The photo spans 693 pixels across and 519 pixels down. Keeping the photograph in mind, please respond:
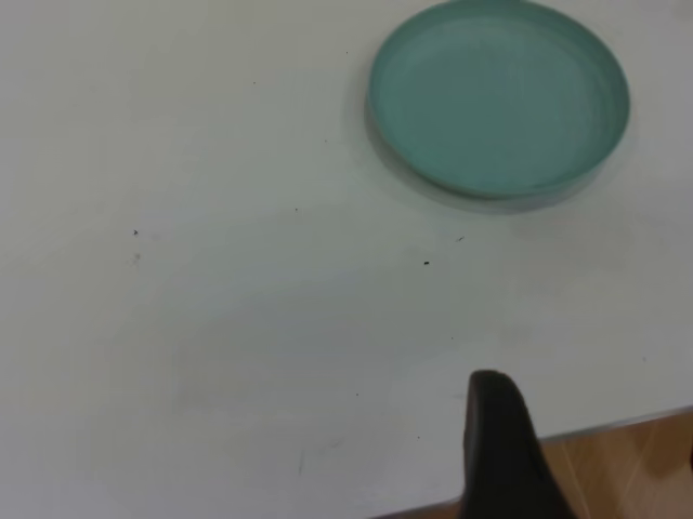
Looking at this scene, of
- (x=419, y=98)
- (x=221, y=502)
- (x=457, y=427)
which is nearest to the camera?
(x=457, y=427)

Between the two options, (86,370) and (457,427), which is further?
(86,370)

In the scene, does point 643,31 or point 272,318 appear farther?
point 643,31

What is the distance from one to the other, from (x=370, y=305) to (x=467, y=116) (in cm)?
17.8

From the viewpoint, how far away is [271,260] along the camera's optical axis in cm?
47.5

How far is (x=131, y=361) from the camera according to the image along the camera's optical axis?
1.454ft

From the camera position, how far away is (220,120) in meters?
0.531

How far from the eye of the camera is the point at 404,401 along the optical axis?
42.8 cm

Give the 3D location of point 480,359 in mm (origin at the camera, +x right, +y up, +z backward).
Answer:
(84, -61, -439)

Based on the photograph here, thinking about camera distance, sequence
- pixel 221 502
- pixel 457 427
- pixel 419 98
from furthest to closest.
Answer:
pixel 419 98, pixel 221 502, pixel 457 427

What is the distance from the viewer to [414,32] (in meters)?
0.549

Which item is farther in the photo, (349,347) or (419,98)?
(419,98)

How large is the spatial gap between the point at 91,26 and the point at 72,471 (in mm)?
377

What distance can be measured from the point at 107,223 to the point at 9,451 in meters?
0.168

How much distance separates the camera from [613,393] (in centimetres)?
42.8

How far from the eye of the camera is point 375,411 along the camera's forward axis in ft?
1.396

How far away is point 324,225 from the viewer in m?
0.487

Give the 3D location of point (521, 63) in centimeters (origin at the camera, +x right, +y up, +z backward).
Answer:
(13.7, 16.8, -54.6)

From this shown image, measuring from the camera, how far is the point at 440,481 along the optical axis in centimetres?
40.4

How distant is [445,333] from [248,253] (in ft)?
0.497

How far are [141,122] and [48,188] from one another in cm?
8.7

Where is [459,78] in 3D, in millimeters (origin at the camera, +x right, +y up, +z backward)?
(86, 154, -541)

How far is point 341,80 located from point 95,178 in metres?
0.209
